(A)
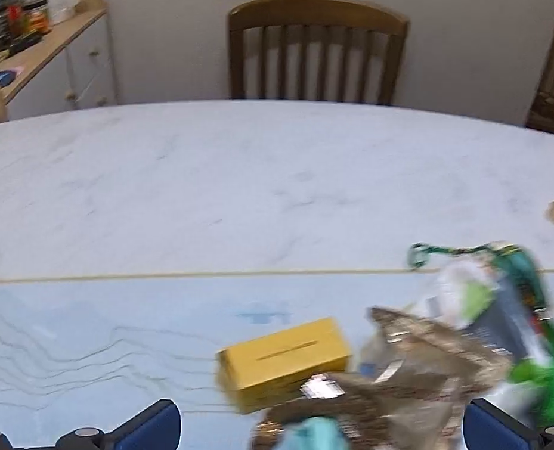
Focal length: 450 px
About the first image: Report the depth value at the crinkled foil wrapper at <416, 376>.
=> 8.8 inches.
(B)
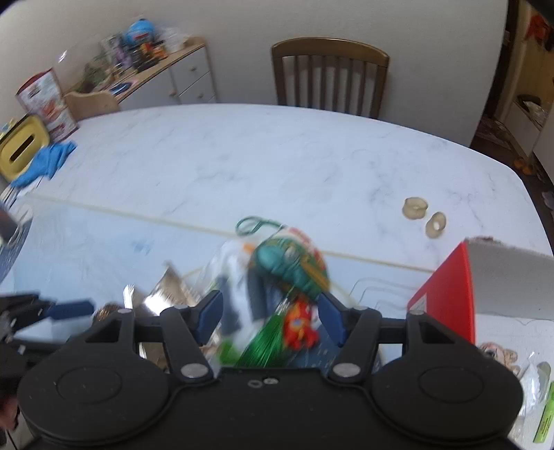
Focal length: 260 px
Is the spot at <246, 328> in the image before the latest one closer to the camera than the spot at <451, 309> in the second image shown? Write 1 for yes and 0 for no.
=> 0
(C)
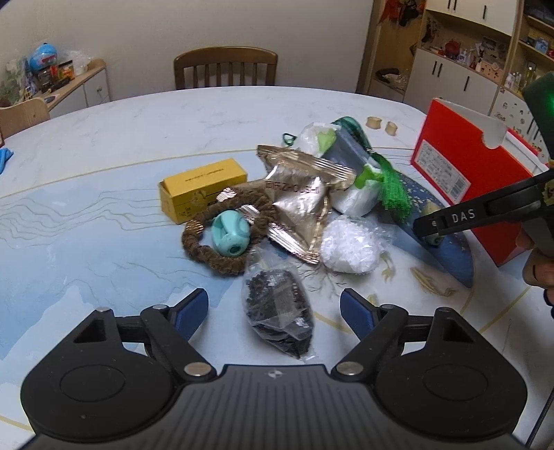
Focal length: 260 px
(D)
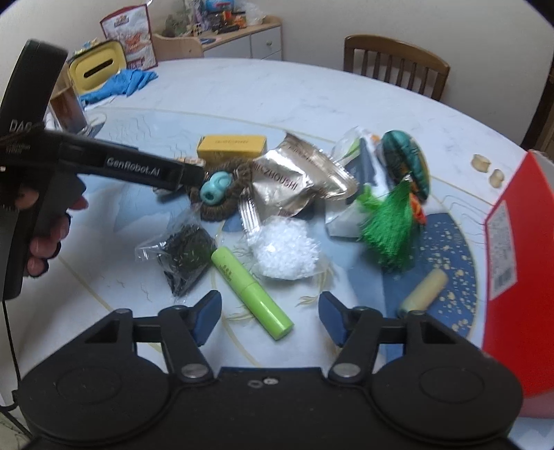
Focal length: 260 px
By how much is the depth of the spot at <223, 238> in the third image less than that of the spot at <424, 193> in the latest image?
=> 1.9 inches.
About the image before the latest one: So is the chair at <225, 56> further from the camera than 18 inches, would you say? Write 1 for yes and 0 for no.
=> 1
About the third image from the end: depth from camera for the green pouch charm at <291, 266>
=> 7.7 inches.
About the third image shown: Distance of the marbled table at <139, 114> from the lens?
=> 15.0 inches.
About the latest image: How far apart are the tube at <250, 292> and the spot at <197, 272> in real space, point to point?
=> 1.8 inches.
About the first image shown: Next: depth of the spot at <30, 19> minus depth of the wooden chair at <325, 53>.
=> -12.0 inches.
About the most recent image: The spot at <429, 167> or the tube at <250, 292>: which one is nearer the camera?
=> The tube at <250, 292>.
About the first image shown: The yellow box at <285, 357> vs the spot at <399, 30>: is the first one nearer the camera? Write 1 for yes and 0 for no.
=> 1
